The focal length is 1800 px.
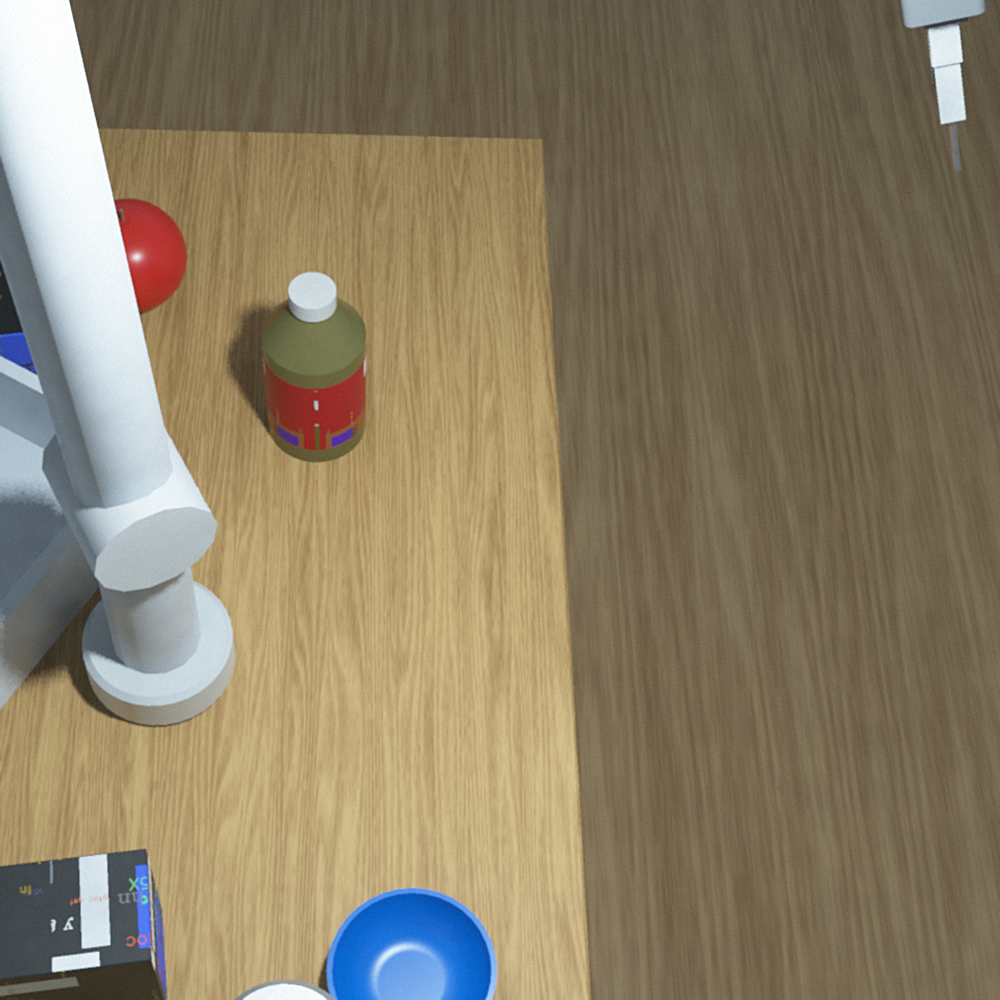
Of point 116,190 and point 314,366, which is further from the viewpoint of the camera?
point 116,190

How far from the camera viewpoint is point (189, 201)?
4.450 ft

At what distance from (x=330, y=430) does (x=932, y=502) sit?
3.191 ft

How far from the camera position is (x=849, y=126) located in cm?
228.6

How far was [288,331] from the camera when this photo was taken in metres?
1.146

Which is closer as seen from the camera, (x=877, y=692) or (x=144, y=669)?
(x=144, y=669)

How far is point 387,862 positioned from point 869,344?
1197mm

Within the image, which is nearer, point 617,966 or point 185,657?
point 185,657

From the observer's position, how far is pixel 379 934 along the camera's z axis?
3.434ft

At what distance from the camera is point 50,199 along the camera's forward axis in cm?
74.0

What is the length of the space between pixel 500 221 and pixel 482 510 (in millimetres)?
261

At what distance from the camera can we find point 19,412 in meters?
1.199

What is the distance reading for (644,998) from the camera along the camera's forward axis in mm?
1656

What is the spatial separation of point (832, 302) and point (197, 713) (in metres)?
1.217

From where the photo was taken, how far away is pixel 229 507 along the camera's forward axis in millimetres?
1211

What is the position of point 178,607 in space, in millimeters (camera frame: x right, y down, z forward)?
(-188, 63, 1051)

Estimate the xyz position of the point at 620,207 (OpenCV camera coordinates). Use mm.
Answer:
(146, -355, 2186)
